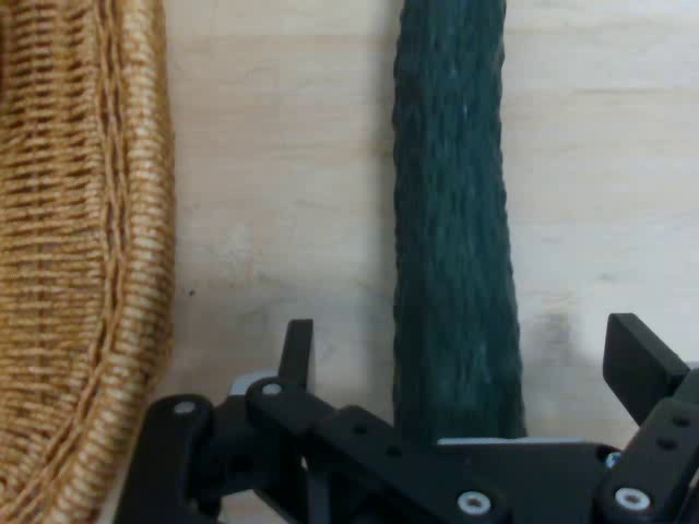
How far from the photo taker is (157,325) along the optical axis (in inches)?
8.58

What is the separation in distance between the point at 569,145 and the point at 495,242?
58 mm

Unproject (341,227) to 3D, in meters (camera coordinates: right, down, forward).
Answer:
(-0.003, -0.012, 0.231)

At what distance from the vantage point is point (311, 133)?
0.790ft

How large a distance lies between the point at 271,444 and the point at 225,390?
95 millimetres

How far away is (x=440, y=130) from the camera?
206mm

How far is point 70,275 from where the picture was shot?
0.740 ft

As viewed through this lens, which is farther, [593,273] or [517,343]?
[593,273]

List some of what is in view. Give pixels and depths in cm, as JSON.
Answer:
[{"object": "long dark green cucumber", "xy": [454, 195], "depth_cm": 20.0}, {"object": "wicker basket", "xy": [66, 218], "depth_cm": 23.5}, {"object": "wooden cutting board", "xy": [284, 165], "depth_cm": 23.9}]

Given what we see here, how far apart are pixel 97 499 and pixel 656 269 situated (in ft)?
0.629

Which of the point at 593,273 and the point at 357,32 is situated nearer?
the point at 593,273

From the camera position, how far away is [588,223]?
224mm

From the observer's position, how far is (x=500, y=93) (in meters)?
0.216

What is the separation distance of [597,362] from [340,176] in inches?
4.20

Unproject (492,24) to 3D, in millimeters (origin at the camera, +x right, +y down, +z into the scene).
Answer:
(46, -77, 217)

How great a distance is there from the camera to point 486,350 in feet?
0.614

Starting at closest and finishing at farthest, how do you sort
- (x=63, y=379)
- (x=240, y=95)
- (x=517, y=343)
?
1. (x=517, y=343)
2. (x=63, y=379)
3. (x=240, y=95)

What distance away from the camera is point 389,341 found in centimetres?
22.1
